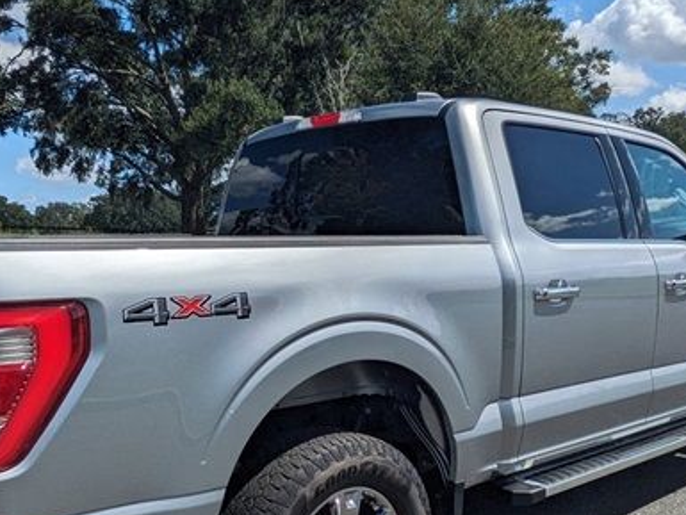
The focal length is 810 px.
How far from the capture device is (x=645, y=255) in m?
3.89

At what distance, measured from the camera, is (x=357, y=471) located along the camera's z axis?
100 inches

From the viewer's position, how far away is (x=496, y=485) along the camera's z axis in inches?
127

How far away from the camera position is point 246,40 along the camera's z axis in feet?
91.4

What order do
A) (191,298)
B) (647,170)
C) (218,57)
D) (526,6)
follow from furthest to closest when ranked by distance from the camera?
(526,6) → (218,57) → (647,170) → (191,298)

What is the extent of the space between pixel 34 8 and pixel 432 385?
87.2 feet

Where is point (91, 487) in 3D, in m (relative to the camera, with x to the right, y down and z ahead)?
(-0.65, 0.60, 2.04)

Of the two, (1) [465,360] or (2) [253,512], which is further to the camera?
(1) [465,360]

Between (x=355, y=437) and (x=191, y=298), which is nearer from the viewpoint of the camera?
(x=191, y=298)

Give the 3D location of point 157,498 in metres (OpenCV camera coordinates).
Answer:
(-0.51, 0.66, 2.15)

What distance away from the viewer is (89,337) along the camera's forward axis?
202 centimetres

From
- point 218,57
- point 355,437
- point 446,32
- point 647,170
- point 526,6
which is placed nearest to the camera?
point 355,437

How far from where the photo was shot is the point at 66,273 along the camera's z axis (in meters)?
2.00

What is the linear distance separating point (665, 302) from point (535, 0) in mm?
40620

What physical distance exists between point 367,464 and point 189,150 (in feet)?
83.5

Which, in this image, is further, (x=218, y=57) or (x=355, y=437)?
(x=218, y=57)

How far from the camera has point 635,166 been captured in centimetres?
416

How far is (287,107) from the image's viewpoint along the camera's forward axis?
1161 inches

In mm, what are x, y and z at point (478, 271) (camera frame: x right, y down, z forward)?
(505, 55, 3037)

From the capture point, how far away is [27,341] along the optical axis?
6.40 ft

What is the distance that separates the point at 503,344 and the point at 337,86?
21.1m

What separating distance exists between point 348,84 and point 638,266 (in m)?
20.9

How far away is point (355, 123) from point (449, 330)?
1.20 metres
